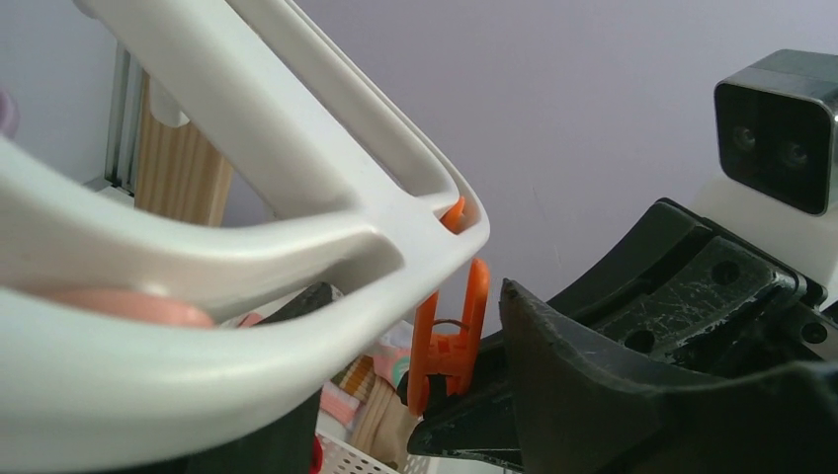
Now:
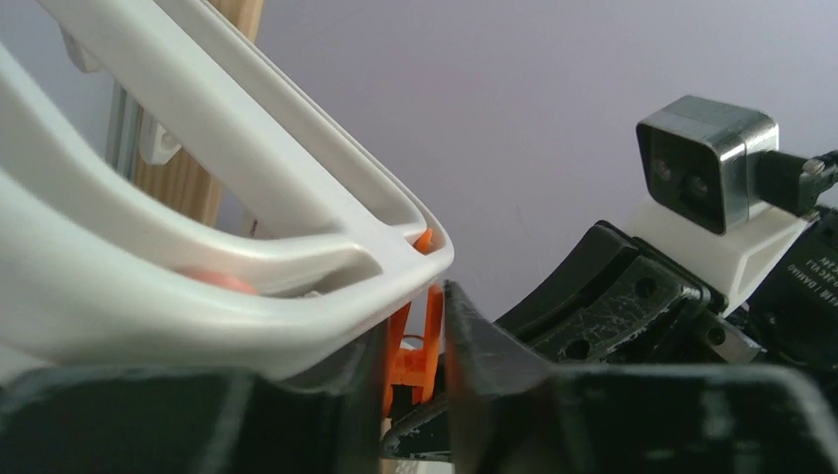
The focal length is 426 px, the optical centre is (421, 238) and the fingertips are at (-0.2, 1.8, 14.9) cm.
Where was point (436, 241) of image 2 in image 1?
[469, 213]
